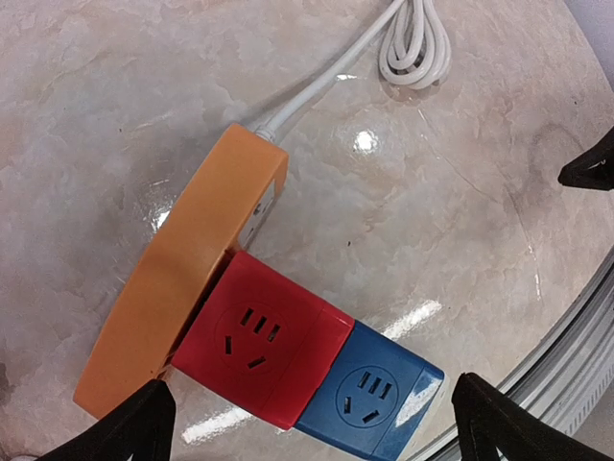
**Which direction, right or left, should a viewer glance to move from the plug at (263,343) over to the blue socket block at (367,408) in this picture?**
Right.

**Would light from a torch held at the plug at (263,343) have to travel left or right across the picture to reach the blue socket block at (367,408)?**
Right.

